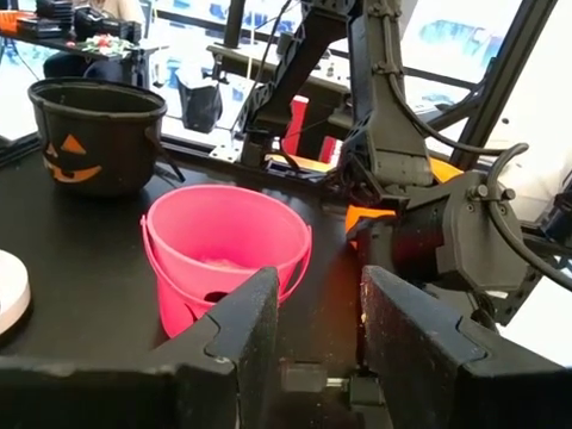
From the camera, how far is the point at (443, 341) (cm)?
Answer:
That's 6.5cm.
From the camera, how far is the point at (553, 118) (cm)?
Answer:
That's 290.8cm.
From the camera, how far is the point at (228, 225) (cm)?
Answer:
That's 39.4cm.
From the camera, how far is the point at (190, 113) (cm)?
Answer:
That's 317.9cm.
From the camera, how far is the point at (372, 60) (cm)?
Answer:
That's 36.1cm.
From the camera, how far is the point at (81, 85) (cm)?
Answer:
That's 57.6cm.
